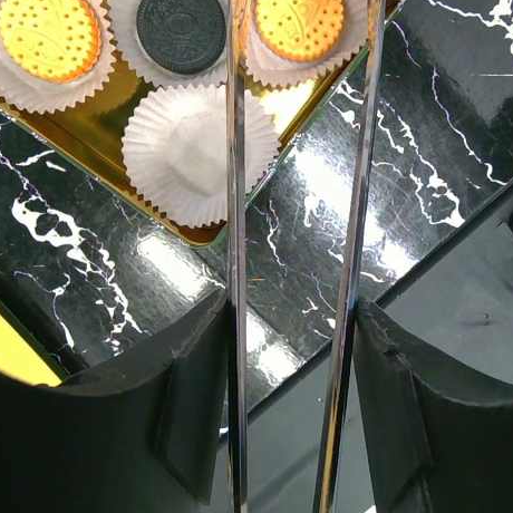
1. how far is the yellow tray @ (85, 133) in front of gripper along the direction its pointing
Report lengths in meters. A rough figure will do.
0.13 meters.
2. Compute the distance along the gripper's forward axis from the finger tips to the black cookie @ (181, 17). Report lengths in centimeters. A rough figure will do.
16 centimeters.
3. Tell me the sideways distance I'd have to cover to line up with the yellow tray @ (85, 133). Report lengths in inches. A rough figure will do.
5 inches to the left.
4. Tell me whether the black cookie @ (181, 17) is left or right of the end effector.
Left.
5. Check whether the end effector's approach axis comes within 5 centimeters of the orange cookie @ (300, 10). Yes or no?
Yes.
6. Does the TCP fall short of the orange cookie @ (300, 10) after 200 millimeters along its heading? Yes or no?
No.
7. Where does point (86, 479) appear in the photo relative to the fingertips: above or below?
Below.
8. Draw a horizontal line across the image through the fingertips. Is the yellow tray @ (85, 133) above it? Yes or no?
Yes.
